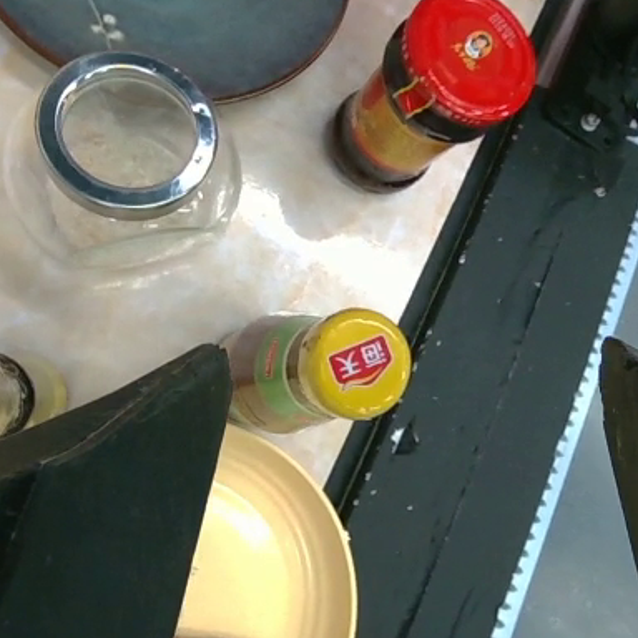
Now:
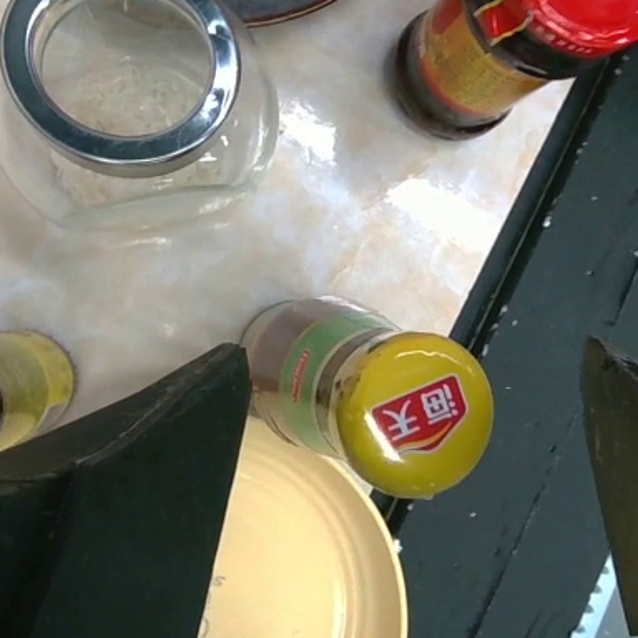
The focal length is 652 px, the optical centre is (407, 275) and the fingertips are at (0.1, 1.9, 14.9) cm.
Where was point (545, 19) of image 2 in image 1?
[444, 100]
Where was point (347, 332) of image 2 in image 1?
[311, 320]
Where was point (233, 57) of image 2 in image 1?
[212, 129]
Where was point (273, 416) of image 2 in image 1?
[250, 404]
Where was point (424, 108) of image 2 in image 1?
[357, 168]
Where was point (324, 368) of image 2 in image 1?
[291, 346]
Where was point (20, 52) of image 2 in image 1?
[51, 122]
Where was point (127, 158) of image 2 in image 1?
[127, 204]
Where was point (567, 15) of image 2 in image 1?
[460, 97]
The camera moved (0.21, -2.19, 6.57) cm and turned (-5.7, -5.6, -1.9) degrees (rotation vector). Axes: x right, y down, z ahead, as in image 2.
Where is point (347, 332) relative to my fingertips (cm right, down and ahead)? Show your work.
In image 1: (311, 320)
Lens distortion: small
With the camera's turn undone = (311, 320) rotated by (5.7, 5.6, 1.9) degrees = (375, 253)
Parallax in y = 253 - 332 = -79 px
Pixels from centre = 253 - 275 = -22 px
Depth = (focal length · move down - pixels from centre · move ahead) / parallax = (652 · (-2.19) - (-22) · 6.57) / (-79) = (-1427.88 - (-144.54)) / (-79) = -1283.34 / (-79) = 16.2 cm
Right of the camera = (x - centre x) · depth / focal length = (347 - 407) · 16.2 / 652 = -1.5 cm
Down from the camera = (y - centre y) · depth / focal length = (332 - 275) · 16.2 / 652 = 1.4 cm
From the fingertips = (right, down, depth) - fingertips = (-1.5, 1.4, 16.2) - (0.1, 1.9, 14.9) = (-1.6, -0.5, 1.3) cm
Between the fingers? maybe
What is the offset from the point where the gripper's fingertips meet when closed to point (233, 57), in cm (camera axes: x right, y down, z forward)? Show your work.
In image 1: (212, 129)
Lens distortion: small
With the camera's turn undone = (212, 129) rotated by (5.7, 5.6, 1.9) degrees = (281, 58)
Parallax in x = 281 - 233 = 48 px
Pixels from centre = 281 - 407 = -126 px
Depth = (focal length · move right - pixels from centre · move ahead) / parallax = (652 · 0.21 - (-126) · 6.57) / 48 = (136.92 - (-827.82)) / 48 = 964.74 / 48 = 20.1 cm
Right of the camera = (x - centre x) · depth / focal length = (233 - 407) · 20.1 / 652 = -5.4 cm
Down from the camera = (y - centre y) · depth / focal length = (57 - 275) · 20.1 / 652 = -6.7 cm
From the fingertips = (right, down, depth) - fingertips = (-5.4, -6.7, 20.1) - (0.1, 1.9, 14.9) = (-5.5, -8.6, 5.2) cm
Between the fingers? no
